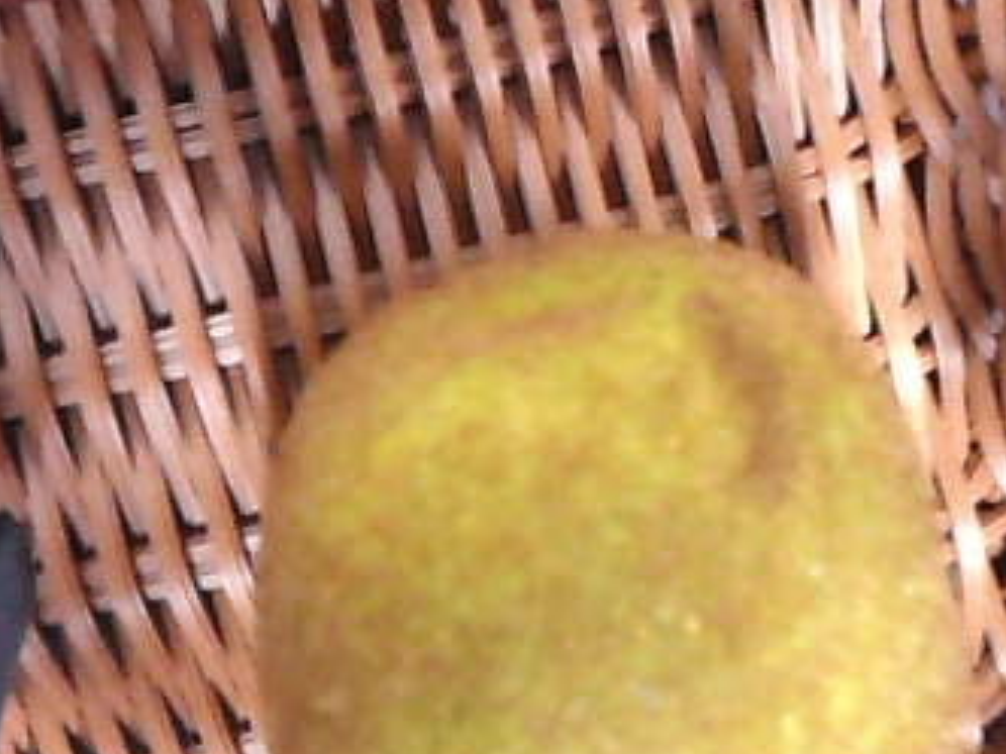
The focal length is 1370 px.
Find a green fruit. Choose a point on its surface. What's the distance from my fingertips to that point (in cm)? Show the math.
Where the fingertips would meet: at (558, 543), depth ≈ 12.3 cm
Green fruit: at (616, 649), depth ≈ 9.5 cm
Ahead = object depth - fingertip depth = 9.5 - 12.3 = -2.8 cm
Right of the fingertips ≈ 0.4 cm
Down from the fingertips ≈ 0.0 cm
Straight-line distance = √(ahead² + right² + down²) = √((-2.8)² + 0.4² + 0.0²) = 2.8 cm
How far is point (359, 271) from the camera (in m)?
0.14
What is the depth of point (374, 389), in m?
0.10
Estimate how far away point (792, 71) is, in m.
0.15
